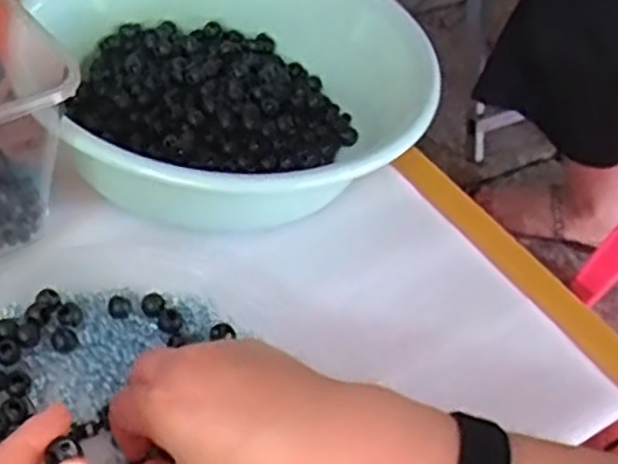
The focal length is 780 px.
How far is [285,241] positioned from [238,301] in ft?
0.334

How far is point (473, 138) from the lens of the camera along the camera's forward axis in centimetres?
157.8

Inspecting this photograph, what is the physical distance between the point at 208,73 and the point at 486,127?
3.178 ft

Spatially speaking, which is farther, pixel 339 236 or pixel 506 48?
pixel 506 48

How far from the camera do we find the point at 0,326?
1.456 feet

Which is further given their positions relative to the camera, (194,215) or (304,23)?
(304,23)

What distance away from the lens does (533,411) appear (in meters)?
0.542

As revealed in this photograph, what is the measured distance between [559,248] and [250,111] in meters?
0.966

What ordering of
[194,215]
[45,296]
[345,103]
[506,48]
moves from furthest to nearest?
[506,48], [345,103], [194,215], [45,296]

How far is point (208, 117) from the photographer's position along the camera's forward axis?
0.589m

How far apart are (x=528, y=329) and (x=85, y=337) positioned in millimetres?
301

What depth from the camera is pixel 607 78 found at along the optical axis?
122.0 cm

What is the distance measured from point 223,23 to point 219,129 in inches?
6.30

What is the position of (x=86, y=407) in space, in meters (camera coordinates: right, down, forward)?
(-0.129, 0.103, 0.437)

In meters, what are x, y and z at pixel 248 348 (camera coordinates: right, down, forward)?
(-0.032, 0.058, 0.391)

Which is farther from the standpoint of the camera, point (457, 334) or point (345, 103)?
point (345, 103)

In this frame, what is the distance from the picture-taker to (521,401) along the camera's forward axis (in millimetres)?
546

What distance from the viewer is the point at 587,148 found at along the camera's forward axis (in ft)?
4.552

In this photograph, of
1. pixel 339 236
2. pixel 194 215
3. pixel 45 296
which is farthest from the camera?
pixel 339 236

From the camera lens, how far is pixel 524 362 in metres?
0.559

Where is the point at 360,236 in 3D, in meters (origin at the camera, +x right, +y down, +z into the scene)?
(0.035, 0.004, 0.614)

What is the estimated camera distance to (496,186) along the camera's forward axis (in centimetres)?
154.5

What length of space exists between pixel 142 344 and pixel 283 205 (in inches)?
5.32
